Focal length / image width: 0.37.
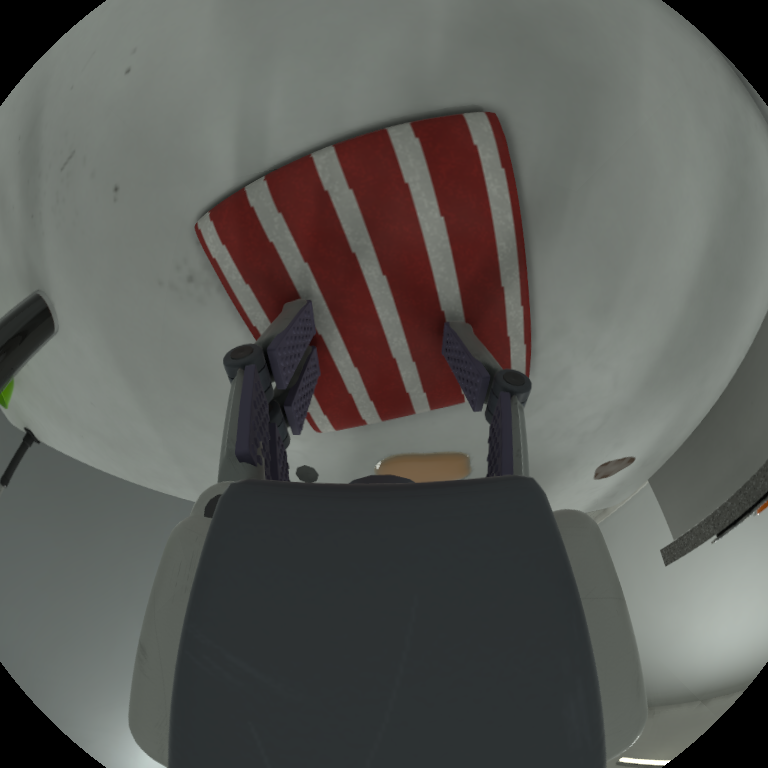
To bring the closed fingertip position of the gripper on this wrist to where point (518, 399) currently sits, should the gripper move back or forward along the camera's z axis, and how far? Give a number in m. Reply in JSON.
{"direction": "back", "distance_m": 0.038}

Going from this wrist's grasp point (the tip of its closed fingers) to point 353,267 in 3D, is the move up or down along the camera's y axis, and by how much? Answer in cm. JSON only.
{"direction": "up", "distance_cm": 4.0}

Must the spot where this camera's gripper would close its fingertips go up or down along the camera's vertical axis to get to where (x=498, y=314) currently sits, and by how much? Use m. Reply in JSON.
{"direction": "up", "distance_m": 0.022}

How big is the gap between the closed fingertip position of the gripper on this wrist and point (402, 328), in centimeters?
2.5

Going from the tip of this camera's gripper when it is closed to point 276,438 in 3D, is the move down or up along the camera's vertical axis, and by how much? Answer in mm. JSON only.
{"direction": "down", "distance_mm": 34}

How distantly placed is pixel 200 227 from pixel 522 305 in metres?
0.171

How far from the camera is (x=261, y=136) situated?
8.6 cm

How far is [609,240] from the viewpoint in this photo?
112mm

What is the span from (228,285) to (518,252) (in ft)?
0.480

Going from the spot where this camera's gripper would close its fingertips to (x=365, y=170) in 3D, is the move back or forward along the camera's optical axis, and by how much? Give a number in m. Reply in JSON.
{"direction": "back", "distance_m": 0.036}

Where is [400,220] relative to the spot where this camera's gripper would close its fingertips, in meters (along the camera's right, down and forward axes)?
(0.008, -0.057, -0.020)

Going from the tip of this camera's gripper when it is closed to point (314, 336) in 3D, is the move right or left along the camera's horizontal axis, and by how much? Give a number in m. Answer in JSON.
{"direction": "left", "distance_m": 0.037}

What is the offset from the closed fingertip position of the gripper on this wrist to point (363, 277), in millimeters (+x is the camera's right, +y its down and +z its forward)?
(-9, -36, -1)

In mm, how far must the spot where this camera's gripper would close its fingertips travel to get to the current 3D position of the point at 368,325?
24

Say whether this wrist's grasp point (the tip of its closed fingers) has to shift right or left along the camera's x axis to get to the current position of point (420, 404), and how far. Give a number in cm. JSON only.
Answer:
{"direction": "right", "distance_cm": 2.4}

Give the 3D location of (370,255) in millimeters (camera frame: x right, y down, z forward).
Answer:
(-6, -60, 123)

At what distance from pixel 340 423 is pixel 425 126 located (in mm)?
176

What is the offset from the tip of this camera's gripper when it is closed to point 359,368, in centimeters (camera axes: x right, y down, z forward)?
(-1.3, 0.6, 3.4)

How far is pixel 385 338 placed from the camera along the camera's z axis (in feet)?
0.503

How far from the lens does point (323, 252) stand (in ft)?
0.399
